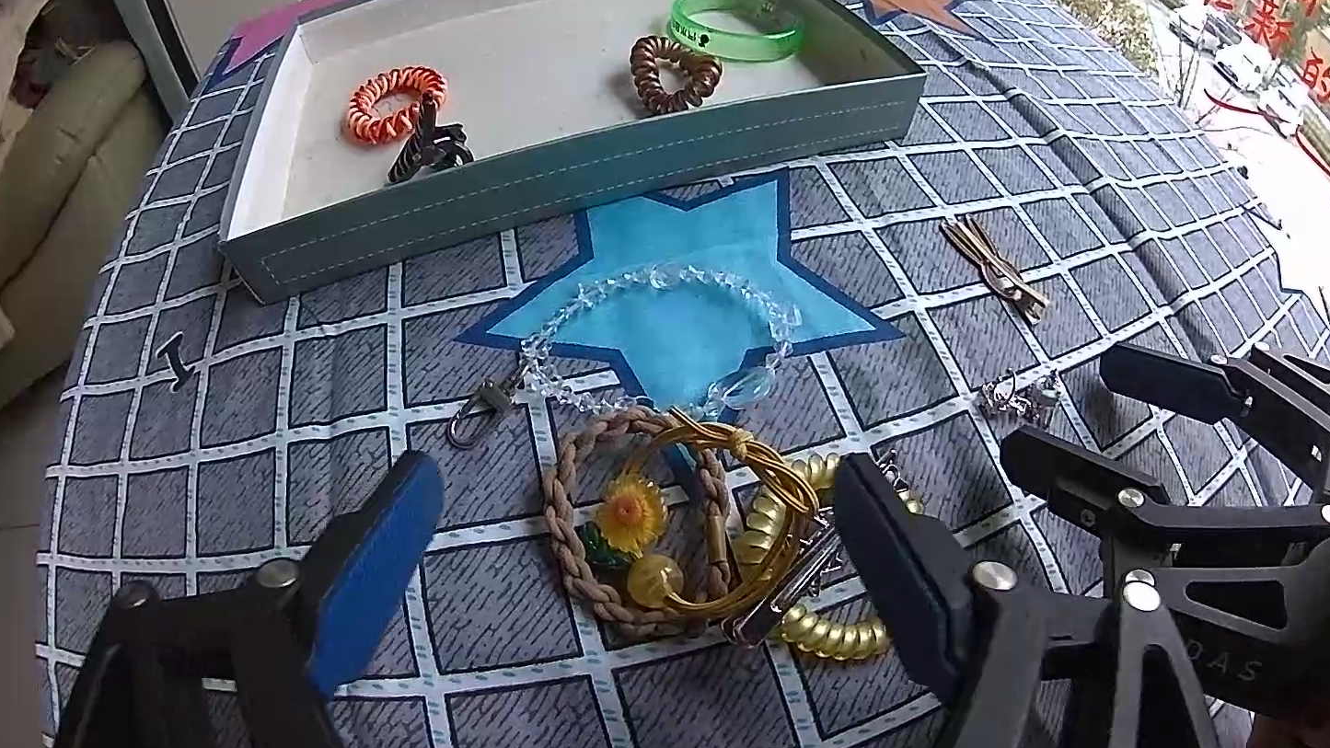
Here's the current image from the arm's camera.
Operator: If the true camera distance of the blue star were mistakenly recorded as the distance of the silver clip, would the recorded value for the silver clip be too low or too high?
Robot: too high
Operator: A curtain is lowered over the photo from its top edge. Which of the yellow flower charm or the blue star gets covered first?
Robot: the blue star
